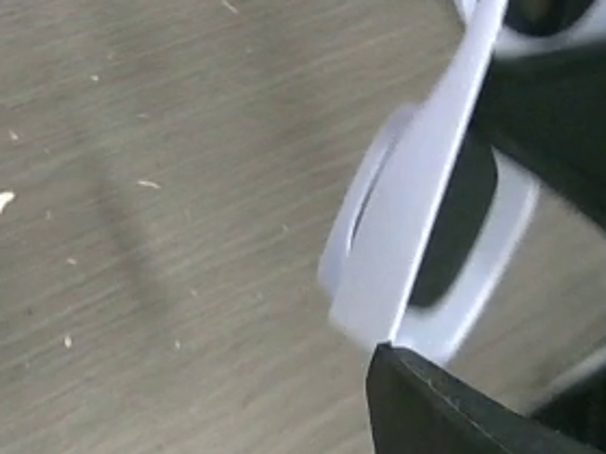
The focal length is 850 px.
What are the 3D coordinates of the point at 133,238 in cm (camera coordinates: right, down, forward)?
(-7.3, 0.5, 35.6)

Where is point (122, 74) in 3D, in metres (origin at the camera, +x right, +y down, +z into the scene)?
(-0.078, -0.066, 0.362)

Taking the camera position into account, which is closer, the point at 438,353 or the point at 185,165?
the point at 438,353

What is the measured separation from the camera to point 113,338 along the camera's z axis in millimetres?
346

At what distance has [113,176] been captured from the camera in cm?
35.5

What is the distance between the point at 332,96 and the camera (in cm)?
42.3

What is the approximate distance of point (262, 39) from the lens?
404 millimetres

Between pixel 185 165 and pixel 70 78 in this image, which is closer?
pixel 70 78

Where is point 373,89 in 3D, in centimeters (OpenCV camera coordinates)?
(3.4, -6.8, 43.7)

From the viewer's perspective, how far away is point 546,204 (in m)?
0.49

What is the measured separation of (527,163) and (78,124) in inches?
8.41

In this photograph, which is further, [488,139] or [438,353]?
[438,353]

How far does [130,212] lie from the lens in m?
0.36

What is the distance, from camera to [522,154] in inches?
7.53

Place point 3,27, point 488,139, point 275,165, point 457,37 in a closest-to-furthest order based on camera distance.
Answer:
point 488,139
point 3,27
point 275,165
point 457,37

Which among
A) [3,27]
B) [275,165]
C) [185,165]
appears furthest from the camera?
[275,165]

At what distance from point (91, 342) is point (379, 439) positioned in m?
0.22

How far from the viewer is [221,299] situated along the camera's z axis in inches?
14.85

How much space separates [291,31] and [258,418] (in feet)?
0.60

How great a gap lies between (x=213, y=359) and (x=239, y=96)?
12.1 centimetres

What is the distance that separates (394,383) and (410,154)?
7.9cm

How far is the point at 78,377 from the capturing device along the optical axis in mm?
337

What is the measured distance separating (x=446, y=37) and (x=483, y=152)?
28.2cm
